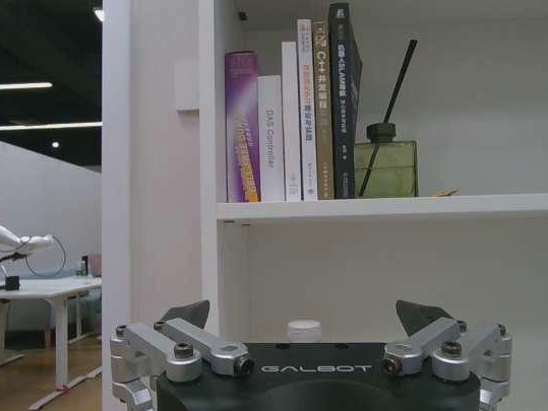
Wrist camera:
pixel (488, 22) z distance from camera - 0.680 m
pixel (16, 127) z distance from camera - 6.287 m
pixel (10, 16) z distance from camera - 4.307 m
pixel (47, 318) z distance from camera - 3.828 m
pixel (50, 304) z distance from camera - 3.822 m
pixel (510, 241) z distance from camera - 0.651 m
